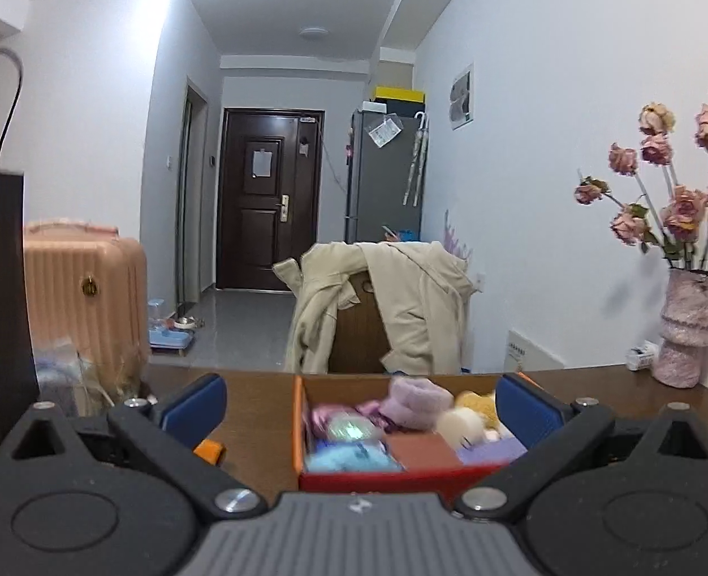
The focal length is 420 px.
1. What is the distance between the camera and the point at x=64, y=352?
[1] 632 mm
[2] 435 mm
[2]
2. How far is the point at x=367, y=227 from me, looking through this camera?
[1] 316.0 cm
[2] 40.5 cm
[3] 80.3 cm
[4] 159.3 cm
[1]
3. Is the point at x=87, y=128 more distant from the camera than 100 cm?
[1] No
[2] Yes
[2]
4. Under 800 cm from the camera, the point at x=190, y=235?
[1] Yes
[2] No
[1]
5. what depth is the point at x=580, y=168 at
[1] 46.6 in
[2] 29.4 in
[1]
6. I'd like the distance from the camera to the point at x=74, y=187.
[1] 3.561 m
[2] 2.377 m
[2]
